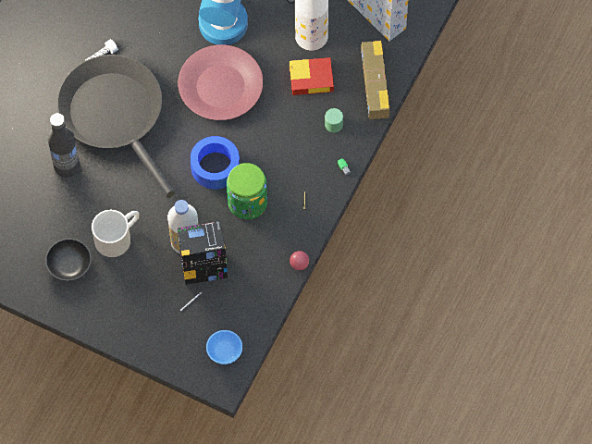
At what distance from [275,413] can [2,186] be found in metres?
0.967

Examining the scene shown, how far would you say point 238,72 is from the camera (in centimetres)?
557.0

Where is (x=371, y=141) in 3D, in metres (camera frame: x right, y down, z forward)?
(0.172, -0.185, 5.500)

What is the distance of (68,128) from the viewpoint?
215.64 inches

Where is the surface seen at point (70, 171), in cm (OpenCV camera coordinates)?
(-50.8, -11.4, 544.4)

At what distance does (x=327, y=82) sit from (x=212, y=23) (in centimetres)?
29.8

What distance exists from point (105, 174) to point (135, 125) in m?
0.138

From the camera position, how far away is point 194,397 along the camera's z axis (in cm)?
525.5

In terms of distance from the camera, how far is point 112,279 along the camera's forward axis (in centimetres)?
536.1

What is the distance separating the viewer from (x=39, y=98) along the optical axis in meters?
5.550

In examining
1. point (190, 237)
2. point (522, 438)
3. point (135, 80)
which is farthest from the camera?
point (522, 438)

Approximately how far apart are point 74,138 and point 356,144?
646mm

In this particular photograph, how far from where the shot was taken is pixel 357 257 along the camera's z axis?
20.123 feet

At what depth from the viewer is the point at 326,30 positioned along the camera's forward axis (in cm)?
555.3

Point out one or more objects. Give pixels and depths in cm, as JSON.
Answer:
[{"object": "bolt", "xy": [106, 49], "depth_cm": 557.7}, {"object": "bowl", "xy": [224, 347], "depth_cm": 528.8}]

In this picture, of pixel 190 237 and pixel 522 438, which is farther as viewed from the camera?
pixel 522 438

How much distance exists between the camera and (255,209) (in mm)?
5376
